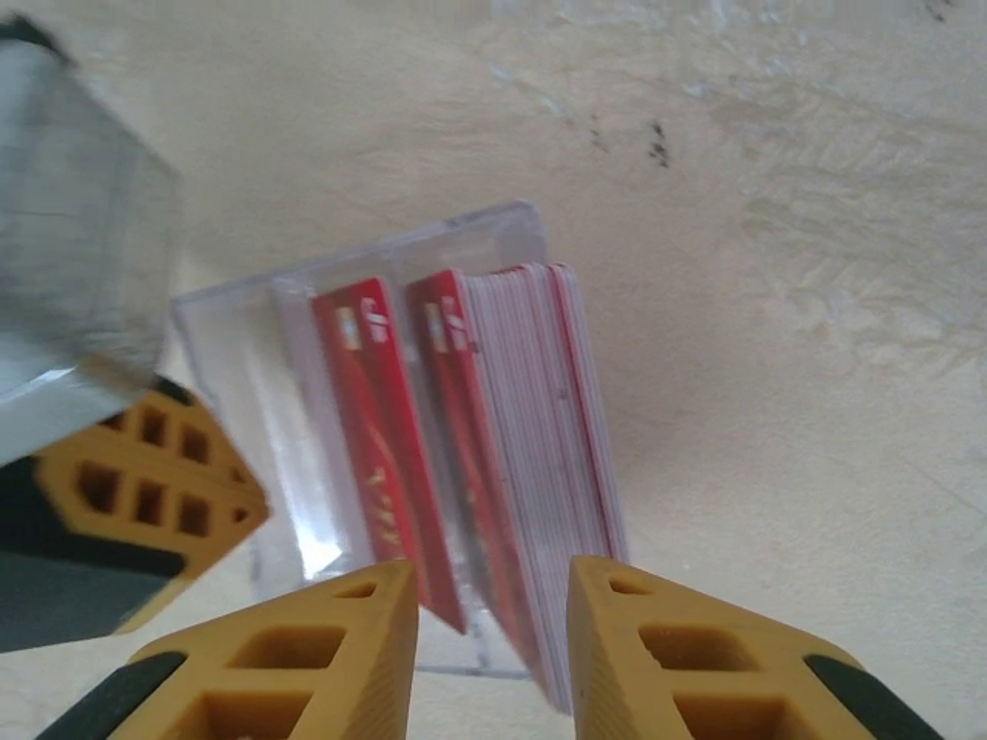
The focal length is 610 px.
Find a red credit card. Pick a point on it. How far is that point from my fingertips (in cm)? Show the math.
Where the fingertips would meet: at (494, 585), depth ≈ 9.4 cm
Red credit card: at (355, 316), depth ≈ 14.8 cm
Forward = object depth - fingertip depth = 14.8 - 9.4 = 5.4 cm
Right of the fingertips ≈ -3.3 cm
Down from the fingertips ≈ -4.6 cm
Distance = √(forward² + right² + down²) = √(5.4² + (-3.3)² + (-4.6)²) = 7.8 cm
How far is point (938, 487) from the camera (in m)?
0.165
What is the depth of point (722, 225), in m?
0.166
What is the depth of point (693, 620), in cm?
7.2
